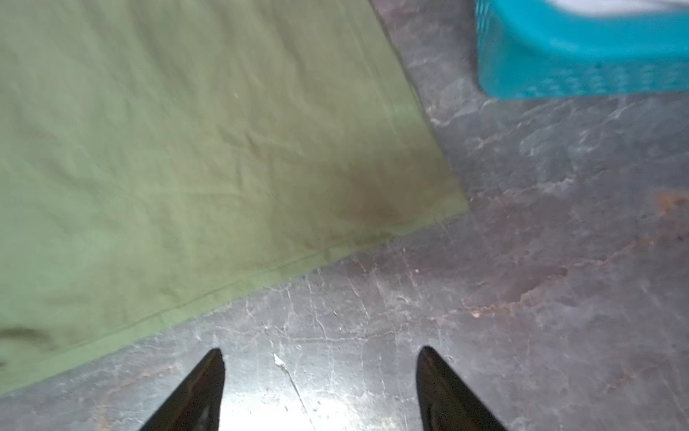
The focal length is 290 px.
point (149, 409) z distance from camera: 19.0 cm.
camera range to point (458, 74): 20.1 cm.
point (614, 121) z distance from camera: 19.2 cm.
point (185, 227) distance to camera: 20.1 cm.
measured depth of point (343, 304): 19.0 cm.
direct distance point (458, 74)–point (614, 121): 9.6 cm.
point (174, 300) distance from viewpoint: 19.6 cm.
